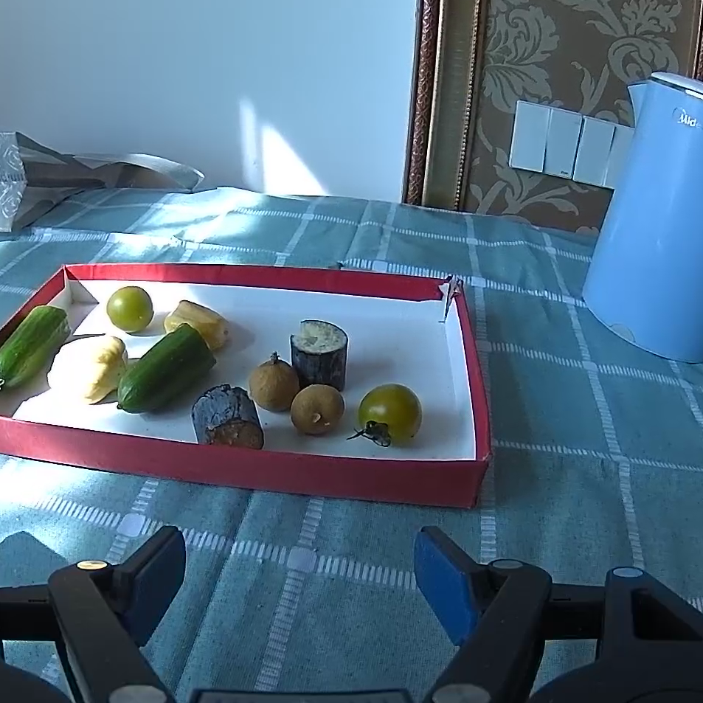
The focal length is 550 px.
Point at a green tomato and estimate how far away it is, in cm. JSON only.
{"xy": [130, 307], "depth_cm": 37.8}
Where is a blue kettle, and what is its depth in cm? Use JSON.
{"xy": [676, 254], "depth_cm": 36.2}
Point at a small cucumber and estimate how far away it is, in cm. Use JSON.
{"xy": [40, 335], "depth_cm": 34.8}
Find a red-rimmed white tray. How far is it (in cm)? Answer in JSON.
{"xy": [393, 318], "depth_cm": 40.7}
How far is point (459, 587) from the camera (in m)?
0.100
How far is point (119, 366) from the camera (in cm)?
33.5
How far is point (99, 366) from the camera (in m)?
0.327
